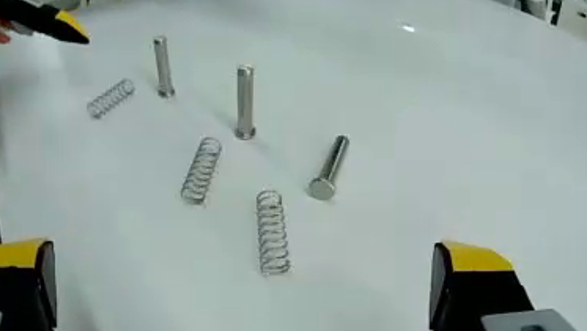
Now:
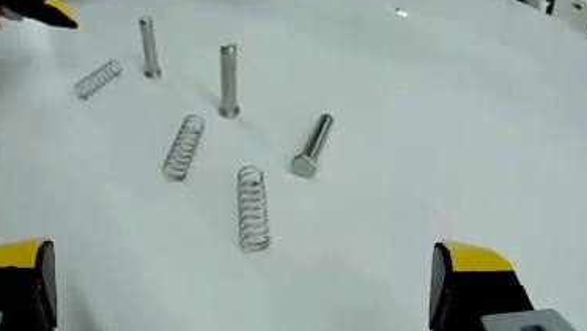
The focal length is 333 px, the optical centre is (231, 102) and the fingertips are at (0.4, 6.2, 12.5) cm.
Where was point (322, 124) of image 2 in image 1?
[338, 146]
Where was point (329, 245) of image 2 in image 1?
[347, 267]
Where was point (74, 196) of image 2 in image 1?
[89, 216]
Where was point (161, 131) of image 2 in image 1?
[177, 154]
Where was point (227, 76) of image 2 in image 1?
[244, 98]
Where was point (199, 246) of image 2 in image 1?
[218, 270]
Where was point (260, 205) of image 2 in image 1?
[279, 229]
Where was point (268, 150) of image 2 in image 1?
[285, 173]
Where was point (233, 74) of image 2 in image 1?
[250, 96]
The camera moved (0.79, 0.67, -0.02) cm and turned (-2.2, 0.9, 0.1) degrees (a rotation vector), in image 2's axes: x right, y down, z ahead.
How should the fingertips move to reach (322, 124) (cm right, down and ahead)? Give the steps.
In image 1: (338, 146)
Lens distortion: too large to triangulate
Depth by eye ≈ 23.9 cm
Right of the camera ≈ 6.7 cm
Down from the camera ≈ 1.7 cm
Offset = (right, down, depth) - fingertips = (6.7, 1.7, 23.9) - (0.4, 6.2, 12.5) = (6.3, -4.5, 11.4) cm
Between the fingers? no
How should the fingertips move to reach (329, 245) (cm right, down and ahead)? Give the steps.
In image 1: (347, 267)
Lens distortion: too large to triangulate
Depth by eye ≈ 16.2 cm
Right of the camera ≈ 5.3 cm
Down from the camera ≈ 7.7 cm
Offset = (right, down, depth) - fingertips = (5.3, 7.7, 16.2) - (0.4, 6.2, 12.5) = (4.9, 1.5, 3.7) cm
Between the fingers? no
